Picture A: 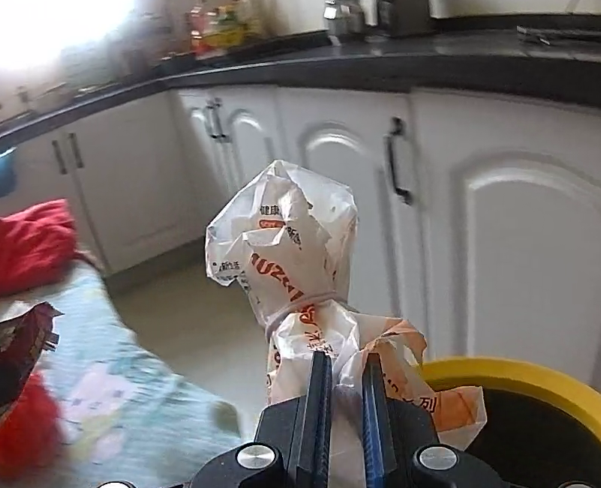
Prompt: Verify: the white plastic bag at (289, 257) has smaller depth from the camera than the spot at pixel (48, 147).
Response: Yep

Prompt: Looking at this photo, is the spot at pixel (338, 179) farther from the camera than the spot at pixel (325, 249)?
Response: Yep

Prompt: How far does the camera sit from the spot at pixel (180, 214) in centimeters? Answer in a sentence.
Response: It's about 175.8 centimetres away.

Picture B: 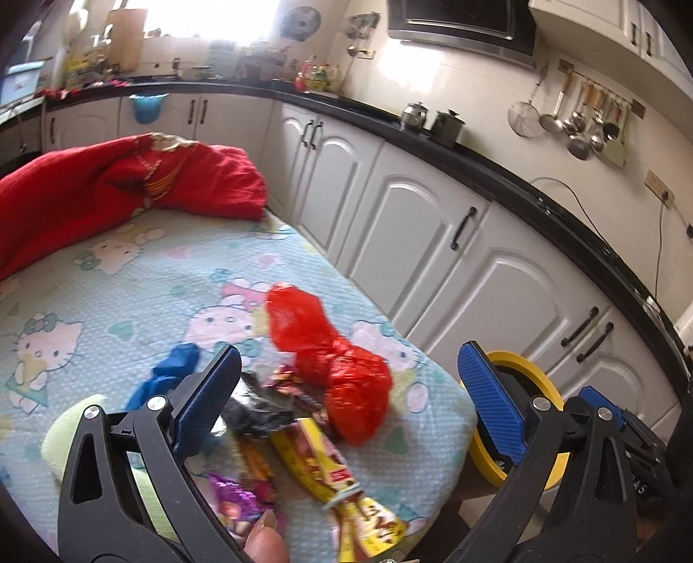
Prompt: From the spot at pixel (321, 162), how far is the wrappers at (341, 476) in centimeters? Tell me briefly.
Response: Estimated: 107.4 centimetres.

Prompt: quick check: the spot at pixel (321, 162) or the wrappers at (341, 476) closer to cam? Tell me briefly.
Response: The wrappers at (341, 476), by the look of it.

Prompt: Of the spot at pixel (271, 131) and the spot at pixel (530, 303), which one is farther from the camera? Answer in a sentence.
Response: The spot at pixel (271, 131) is the farther one.

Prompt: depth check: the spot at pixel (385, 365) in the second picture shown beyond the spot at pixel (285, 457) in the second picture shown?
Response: Yep

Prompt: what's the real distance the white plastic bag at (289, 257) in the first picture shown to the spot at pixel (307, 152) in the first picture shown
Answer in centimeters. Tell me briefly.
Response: About 72.7 centimetres, straight-line.

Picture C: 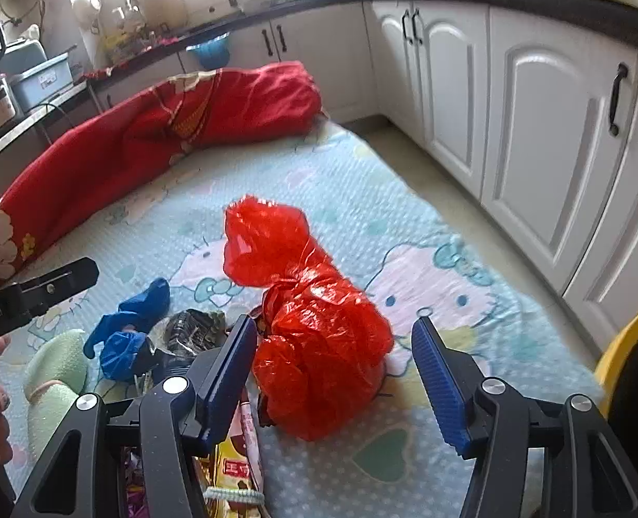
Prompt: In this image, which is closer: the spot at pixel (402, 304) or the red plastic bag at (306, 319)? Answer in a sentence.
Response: That's the red plastic bag at (306, 319).

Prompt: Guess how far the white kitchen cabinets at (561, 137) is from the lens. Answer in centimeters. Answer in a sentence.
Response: It's roughly 46.6 centimetres from the lens.

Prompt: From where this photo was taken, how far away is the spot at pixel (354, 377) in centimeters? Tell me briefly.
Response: Looks like 13.7 centimetres.

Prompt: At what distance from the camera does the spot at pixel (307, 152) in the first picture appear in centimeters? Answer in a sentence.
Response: The camera is 88.3 centimetres from the spot at pixel (307, 152) in the first picture.

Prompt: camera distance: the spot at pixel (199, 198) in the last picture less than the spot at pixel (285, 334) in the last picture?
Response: Nope

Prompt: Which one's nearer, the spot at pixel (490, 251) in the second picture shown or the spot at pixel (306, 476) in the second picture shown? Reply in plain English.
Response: Should be the spot at pixel (306, 476) in the second picture shown.

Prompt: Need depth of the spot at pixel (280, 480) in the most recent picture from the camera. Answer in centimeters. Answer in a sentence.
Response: It's about 13.6 centimetres away.

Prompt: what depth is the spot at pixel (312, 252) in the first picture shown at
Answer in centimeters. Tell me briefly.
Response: Roughly 18.0 centimetres from the viewpoint.

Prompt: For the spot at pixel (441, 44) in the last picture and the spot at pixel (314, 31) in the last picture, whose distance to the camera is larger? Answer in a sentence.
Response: That would be the spot at pixel (314, 31) in the last picture.

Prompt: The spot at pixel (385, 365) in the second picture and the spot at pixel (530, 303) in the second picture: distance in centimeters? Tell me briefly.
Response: Straight line: 52.9 centimetres.

